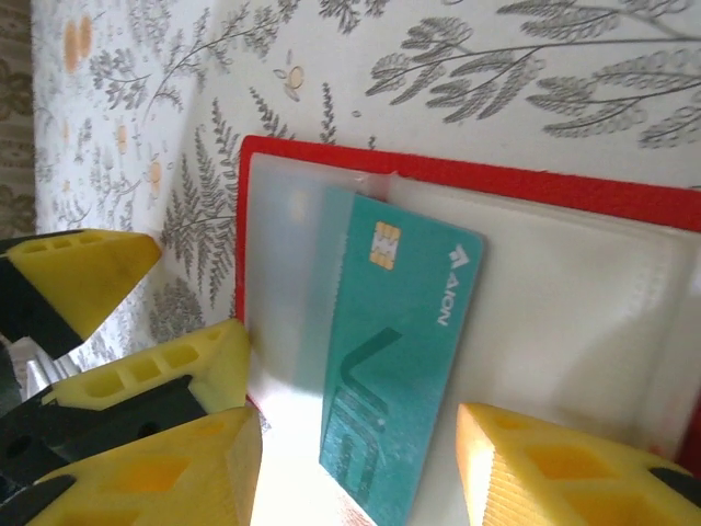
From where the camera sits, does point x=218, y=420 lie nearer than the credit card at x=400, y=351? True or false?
True.
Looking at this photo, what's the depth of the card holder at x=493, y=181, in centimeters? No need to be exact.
Its depth is about 10 cm.
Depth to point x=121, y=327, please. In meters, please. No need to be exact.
The depth is 0.29 m.
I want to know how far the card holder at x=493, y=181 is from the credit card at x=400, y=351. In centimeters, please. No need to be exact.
I'd say 5 cm.
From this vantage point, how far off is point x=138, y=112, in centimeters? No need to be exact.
Roughly 25 cm.
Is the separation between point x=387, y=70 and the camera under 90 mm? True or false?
False.
